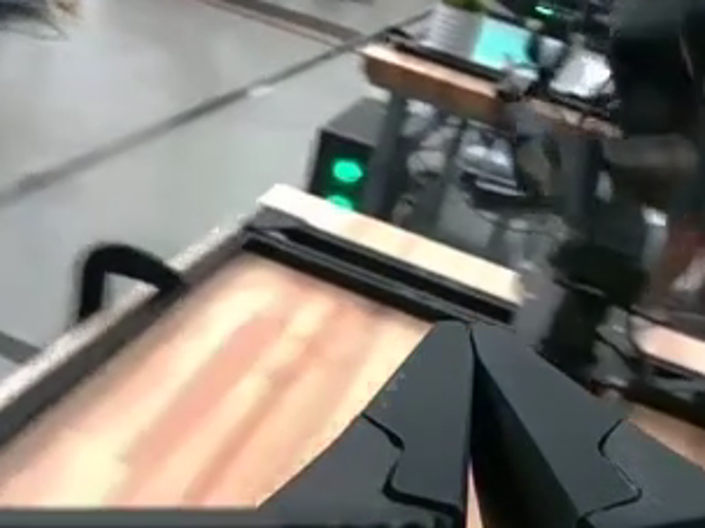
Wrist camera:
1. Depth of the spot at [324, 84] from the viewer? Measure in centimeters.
It's 422.0 centimeters away.
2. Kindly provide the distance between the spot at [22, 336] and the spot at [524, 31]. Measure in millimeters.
~1505 millimeters
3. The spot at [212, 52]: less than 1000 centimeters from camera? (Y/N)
Y
